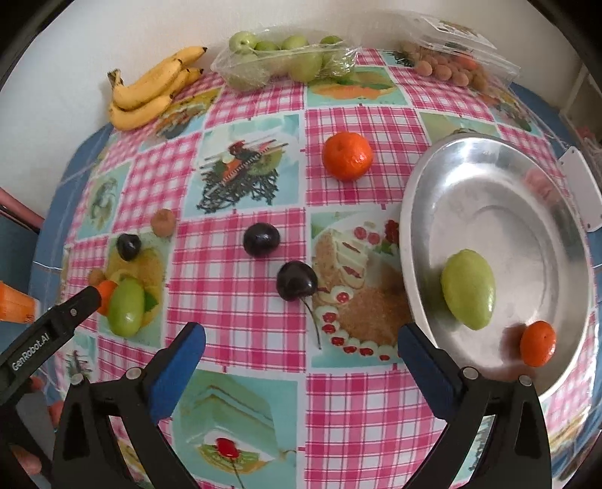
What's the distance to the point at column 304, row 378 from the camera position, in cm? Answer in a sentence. The point at column 304, row 378 sits about 14.3 centimetres away.
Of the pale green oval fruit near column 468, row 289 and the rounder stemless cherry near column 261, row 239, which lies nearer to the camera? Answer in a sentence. The pale green oval fruit is the nearer one.
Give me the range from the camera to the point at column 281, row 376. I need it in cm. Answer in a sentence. The depth is 14.6 centimetres.
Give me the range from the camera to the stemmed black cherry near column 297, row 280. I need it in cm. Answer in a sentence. It's about 14.7 centimetres away.
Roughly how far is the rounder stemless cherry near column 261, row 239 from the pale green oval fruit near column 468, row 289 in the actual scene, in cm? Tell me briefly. Estimated: 14.0 centimetres.
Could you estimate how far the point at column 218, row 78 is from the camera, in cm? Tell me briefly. Around 28.1 centimetres.
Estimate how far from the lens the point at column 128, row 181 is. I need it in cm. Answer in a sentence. I'd say 23.8 centimetres.
